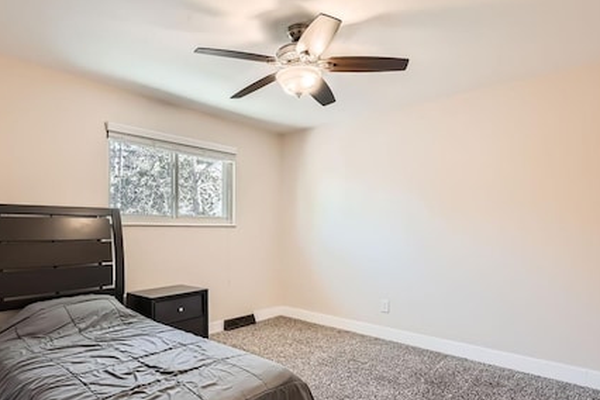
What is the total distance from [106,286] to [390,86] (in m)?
2.95

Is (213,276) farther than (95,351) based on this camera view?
Yes

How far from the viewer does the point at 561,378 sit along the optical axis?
311cm

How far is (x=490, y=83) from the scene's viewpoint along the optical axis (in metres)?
3.57

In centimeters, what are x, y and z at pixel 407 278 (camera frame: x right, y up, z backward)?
(107, -80, -401)

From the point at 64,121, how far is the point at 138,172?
30.8 inches

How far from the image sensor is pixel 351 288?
174 inches

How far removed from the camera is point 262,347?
143 inches

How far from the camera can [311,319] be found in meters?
4.72

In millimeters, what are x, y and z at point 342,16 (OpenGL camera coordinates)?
(233, 1053, -2385)

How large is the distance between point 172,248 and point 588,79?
12.3 feet

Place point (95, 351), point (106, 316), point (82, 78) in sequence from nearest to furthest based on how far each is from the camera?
point (95, 351), point (106, 316), point (82, 78)

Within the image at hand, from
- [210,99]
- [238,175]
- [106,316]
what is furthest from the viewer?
[238,175]

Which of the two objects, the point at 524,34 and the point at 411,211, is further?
the point at 411,211

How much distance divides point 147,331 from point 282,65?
6.28ft

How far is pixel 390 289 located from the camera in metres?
4.11

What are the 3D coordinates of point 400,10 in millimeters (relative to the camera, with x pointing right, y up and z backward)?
(553, 1059, -2362)

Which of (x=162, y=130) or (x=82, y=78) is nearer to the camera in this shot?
(x=82, y=78)

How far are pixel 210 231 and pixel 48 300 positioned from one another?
6.09ft

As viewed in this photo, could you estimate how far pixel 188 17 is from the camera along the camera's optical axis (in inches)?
92.4

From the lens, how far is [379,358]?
136 inches

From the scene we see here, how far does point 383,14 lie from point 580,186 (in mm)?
2058

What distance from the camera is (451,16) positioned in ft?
8.04
